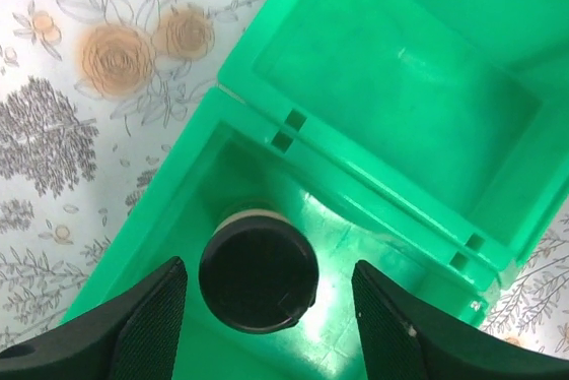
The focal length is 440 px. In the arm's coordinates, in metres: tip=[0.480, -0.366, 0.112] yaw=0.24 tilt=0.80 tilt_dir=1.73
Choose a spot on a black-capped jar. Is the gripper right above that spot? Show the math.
Black-capped jar: pixel (258, 261)
Where the gripper would land: (270, 265)
Offset right in the picture ≈ -0.004 m
Offset up in the picture ≈ 0.002 m
Picture right, in the arm's axes = (cos(yaw), sin(yaw)) = (cos(0.24), sin(0.24)) = (0.971, 0.238)
Picture up, in the arm's axes = (-sin(yaw), cos(yaw)) = (-0.238, 0.971)
Move = offset right * picture right + offset up * picture up = -0.004 * (0.971, 0.238) + 0.002 * (-0.238, 0.971) = (-0.004, 0.001) m
Target = tip + move = (0.480, -0.366) + (-0.004, 0.001) = (0.476, -0.365) m
Distance to move = sqrt((-0.004)^2 + 0.001^2) = 0.004 m
Lined up (within 0.02 m)? 0.004 < 0.02, so yes
